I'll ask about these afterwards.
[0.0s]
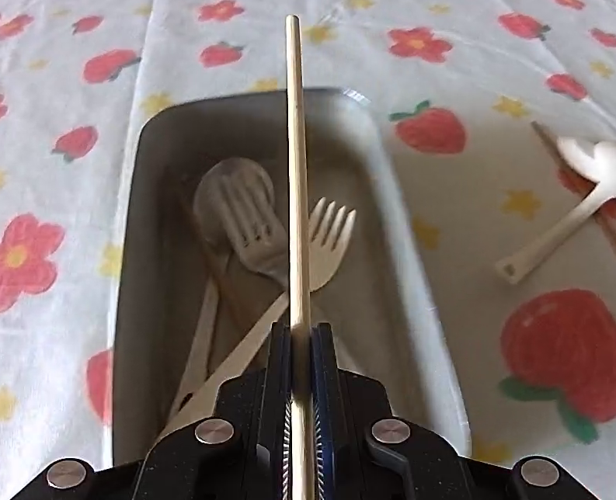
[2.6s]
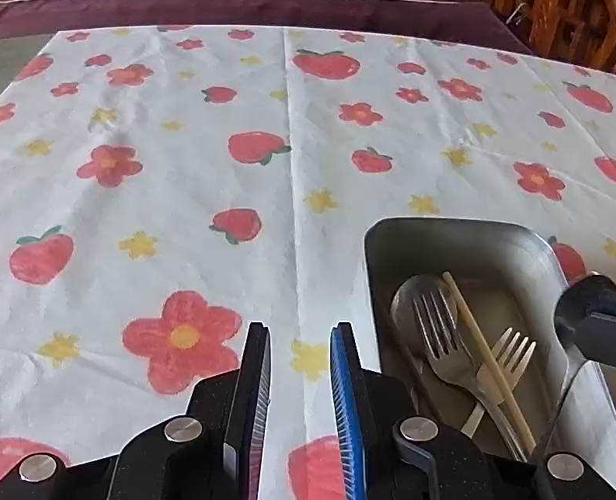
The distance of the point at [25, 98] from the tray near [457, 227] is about 18.1 inches.
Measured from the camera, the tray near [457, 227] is 11.1 inches away.
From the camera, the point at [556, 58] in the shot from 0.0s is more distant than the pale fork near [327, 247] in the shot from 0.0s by 4.9 inches.
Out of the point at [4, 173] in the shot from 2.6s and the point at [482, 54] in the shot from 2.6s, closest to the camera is the point at [4, 173] in the shot from 2.6s.
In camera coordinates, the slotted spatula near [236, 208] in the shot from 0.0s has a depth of 9.8 inches.
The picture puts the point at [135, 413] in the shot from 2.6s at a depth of 9.2 inches.
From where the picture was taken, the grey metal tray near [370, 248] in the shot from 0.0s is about 10.0 inches away.
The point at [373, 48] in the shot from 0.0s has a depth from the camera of 14.2 inches.
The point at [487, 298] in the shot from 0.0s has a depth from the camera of 9.3 inches.
